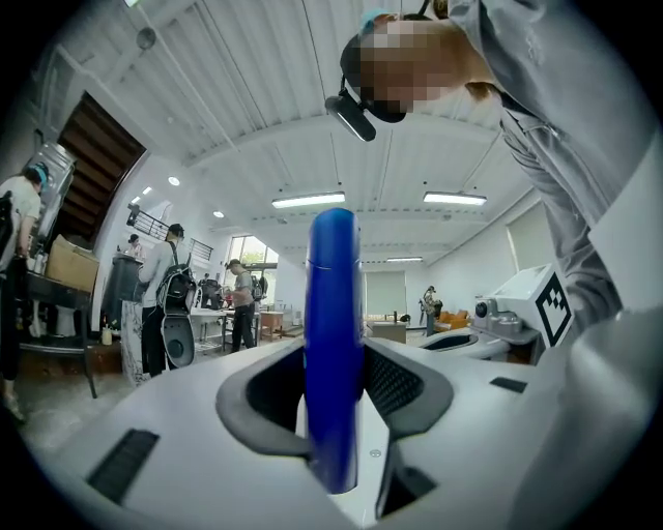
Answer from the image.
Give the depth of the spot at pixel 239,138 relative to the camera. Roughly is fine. 1.5 m
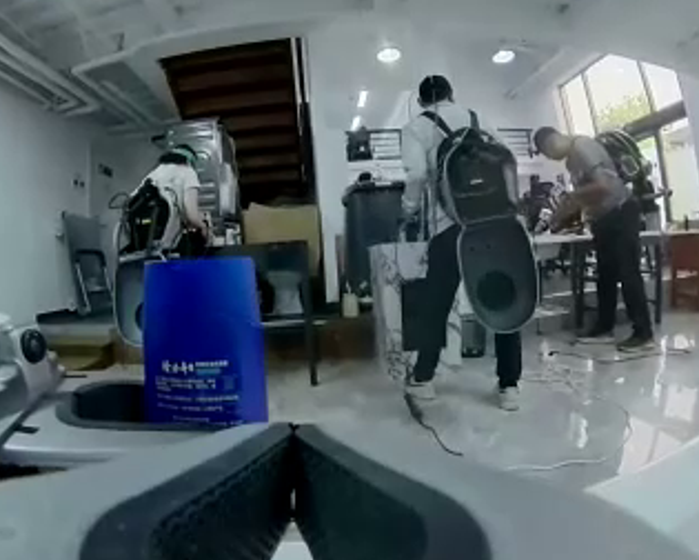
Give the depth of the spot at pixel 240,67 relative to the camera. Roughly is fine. 2.8 m
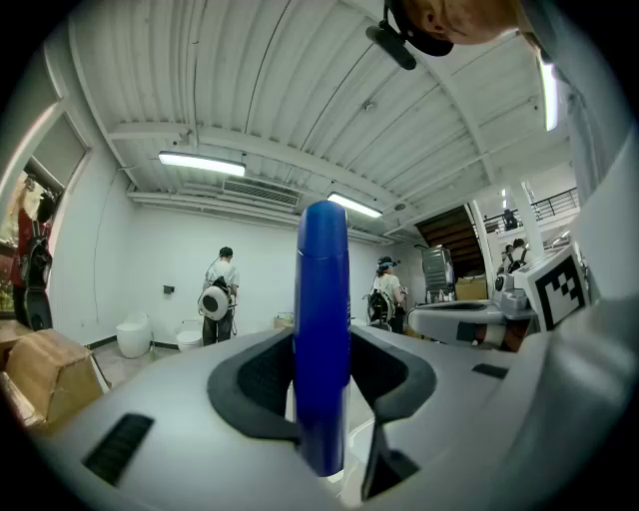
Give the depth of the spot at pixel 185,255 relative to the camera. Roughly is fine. 2.1 m
